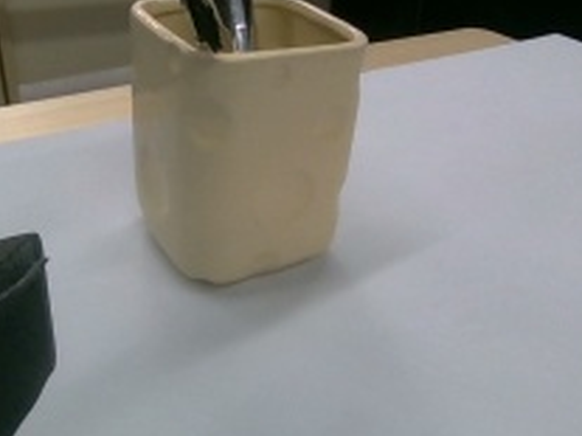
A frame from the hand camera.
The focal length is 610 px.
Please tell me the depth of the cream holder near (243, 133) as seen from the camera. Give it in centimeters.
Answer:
22.8
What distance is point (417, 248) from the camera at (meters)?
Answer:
0.316
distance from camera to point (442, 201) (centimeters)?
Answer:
36.0
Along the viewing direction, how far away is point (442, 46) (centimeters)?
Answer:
67.6
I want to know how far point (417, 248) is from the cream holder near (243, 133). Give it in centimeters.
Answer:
13.0
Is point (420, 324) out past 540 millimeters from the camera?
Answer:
Nope.
